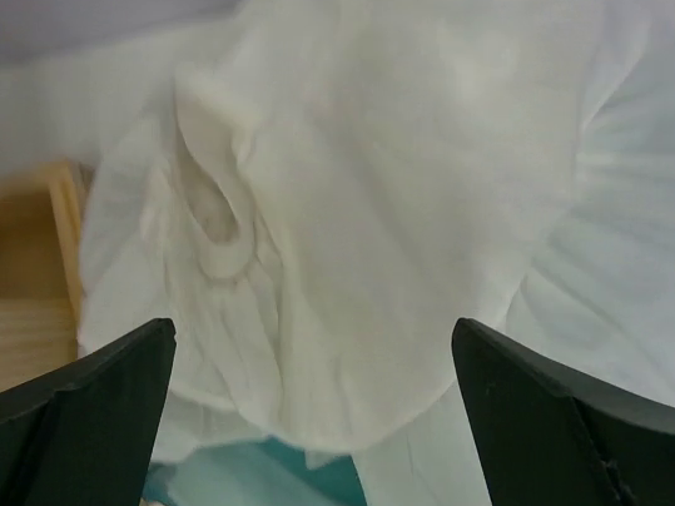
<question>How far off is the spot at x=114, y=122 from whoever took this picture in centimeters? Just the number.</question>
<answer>36.6</answer>
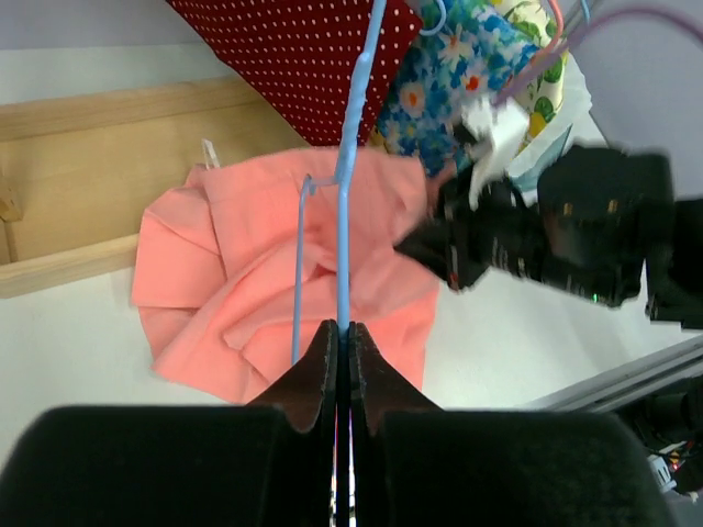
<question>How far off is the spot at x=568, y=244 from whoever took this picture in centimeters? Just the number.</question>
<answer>26.2</answer>
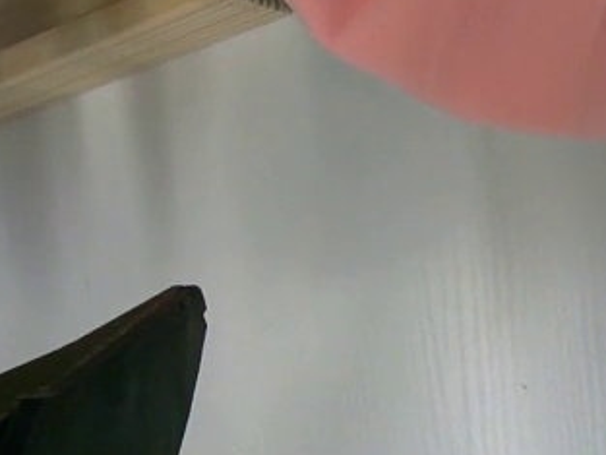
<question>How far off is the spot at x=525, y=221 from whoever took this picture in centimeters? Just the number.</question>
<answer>31.1</answer>
